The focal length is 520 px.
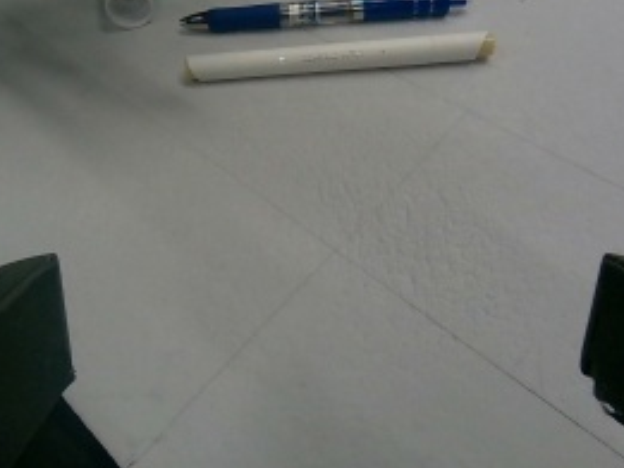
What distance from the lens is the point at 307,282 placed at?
0.650ft

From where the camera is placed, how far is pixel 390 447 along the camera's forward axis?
16.6cm

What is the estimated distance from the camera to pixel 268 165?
0.228 m

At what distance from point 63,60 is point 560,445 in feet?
0.945

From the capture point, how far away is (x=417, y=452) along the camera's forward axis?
165 millimetres

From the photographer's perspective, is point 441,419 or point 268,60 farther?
point 268,60

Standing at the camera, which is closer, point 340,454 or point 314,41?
point 340,454

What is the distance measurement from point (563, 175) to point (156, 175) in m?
0.171

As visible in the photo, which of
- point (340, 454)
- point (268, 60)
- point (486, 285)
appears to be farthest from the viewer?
point (268, 60)

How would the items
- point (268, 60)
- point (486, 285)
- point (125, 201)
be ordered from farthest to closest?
1. point (268, 60)
2. point (125, 201)
3. point (486, 285)

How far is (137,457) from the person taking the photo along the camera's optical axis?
169 millimetres

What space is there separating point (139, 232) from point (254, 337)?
70 millimetres

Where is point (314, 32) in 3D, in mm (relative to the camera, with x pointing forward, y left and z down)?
(271, -1, -105)

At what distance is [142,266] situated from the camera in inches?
8.13

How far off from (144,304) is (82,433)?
0.166 ft

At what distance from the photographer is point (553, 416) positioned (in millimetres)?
168

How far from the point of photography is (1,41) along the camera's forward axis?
28.7 centimetres

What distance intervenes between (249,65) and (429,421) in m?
0.176

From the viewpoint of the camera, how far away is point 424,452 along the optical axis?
6.49 inches

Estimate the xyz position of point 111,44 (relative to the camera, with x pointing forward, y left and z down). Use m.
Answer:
(0.279, 0.111, -0.105)

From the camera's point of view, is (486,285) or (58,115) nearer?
(486,285)

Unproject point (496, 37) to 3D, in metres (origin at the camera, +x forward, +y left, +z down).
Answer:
(0.259, -0.089, -0.096)

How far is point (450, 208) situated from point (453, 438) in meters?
0.087
